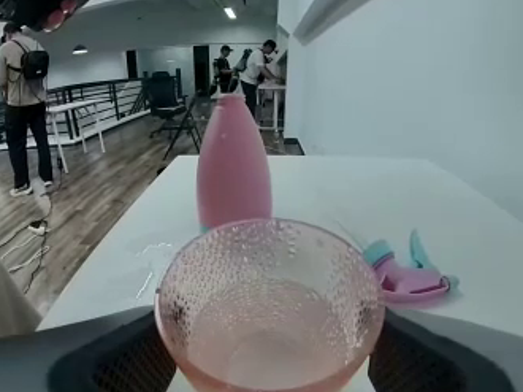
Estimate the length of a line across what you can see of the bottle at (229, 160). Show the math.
True size ≈ 6.5 cm
Opposite edges: (198, 163), (265, 157)
Size in pixels = √((265 - 198)² + (163 - 157)²) = 67 px
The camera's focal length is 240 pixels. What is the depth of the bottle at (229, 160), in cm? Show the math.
Distance = focal length · true size / size in pixels = 240 · 6.5 / 67 = 23.3 cm
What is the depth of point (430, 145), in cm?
61.4
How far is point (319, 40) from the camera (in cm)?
205.9
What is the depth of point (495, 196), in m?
0.38
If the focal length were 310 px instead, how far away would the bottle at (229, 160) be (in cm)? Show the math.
Distance = focal length · true size / size in pixels = 310 · 6.5 / 67 = 30.1 cm
